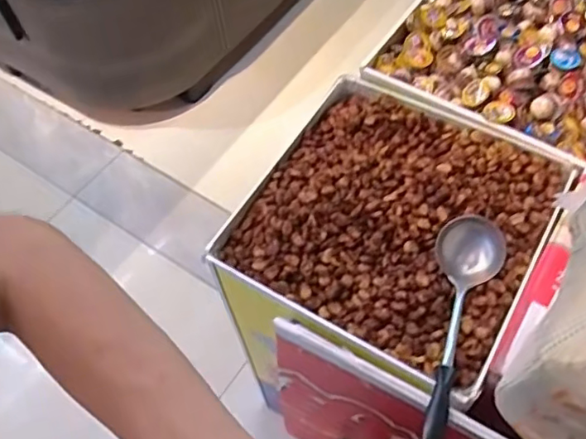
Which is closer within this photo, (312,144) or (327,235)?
(327,235)

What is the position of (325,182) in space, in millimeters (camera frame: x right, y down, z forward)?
(49, -56, 862)

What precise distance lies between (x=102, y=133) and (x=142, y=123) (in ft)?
0.472

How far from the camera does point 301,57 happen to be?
2.083 metres

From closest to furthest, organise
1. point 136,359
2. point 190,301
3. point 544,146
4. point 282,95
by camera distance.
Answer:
1. point 136,359
2. point 544,146
3. point 190,301
4. point 282,95

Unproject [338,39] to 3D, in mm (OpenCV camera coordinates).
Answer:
(172, -686, 2173)

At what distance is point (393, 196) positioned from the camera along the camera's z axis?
84.0 cm

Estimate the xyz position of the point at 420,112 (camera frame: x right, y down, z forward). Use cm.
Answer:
(20.7, -17.3, 91.9)

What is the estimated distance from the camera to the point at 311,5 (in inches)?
86.86

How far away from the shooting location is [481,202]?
2.691 feet

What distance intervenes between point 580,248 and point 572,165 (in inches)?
15.12

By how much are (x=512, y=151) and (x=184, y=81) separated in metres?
1.285

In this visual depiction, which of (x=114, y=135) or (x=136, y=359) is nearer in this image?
(x=136, y=359)

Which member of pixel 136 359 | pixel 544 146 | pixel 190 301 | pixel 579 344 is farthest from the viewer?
pixel 190 301

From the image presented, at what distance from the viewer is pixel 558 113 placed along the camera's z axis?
90.3 centimetres

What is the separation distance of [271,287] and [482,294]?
0.285 meters

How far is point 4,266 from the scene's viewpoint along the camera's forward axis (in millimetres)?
352

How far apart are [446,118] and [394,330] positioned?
14.35 inches

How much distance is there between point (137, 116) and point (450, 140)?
55.01 inches

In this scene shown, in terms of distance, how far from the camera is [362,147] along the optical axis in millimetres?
919

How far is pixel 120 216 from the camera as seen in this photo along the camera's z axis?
1848mm

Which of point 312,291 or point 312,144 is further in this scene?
point 312,144

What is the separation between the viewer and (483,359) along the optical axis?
27.98 inches
